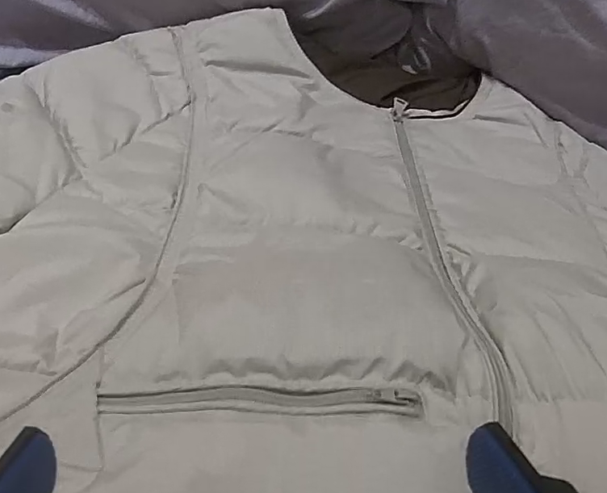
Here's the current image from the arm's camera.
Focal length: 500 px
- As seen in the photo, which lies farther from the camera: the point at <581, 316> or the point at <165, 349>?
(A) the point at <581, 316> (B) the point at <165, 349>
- (A) the point at <581, 316>
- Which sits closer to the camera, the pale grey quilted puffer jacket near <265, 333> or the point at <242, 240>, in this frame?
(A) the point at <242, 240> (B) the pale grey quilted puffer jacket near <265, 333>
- (B) the pale grey quilted puffer jacket near <265, 333>
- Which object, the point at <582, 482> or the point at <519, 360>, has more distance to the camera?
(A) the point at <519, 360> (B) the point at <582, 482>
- (A) the point at <519, 360>
